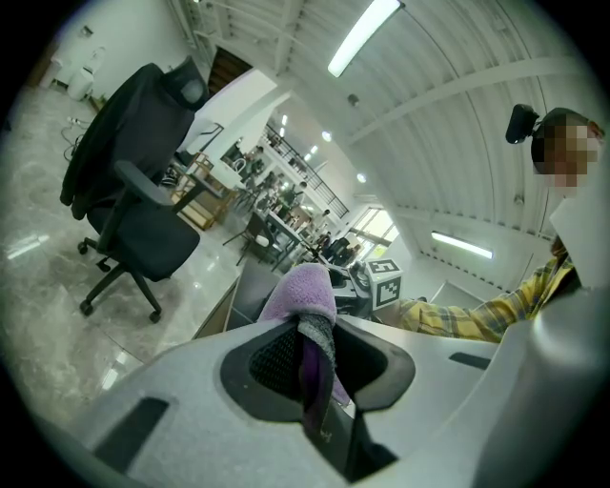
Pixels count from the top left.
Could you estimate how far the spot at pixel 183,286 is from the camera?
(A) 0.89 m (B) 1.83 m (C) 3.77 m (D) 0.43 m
(A)
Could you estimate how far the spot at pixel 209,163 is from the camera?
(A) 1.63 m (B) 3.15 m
(A)
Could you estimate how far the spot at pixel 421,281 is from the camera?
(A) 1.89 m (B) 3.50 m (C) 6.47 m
(B)
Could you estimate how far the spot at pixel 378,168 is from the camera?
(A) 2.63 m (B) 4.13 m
(A)
